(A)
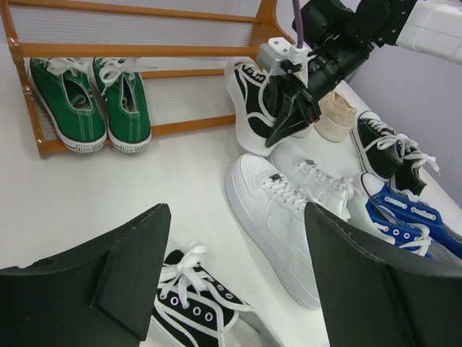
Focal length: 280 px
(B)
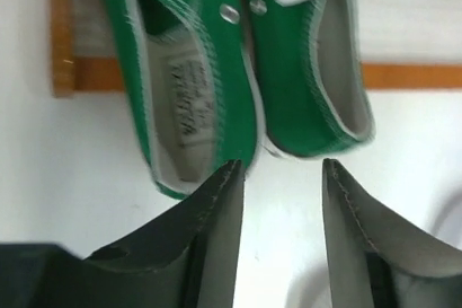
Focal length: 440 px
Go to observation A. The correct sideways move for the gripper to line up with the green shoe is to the left.
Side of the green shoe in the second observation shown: right.
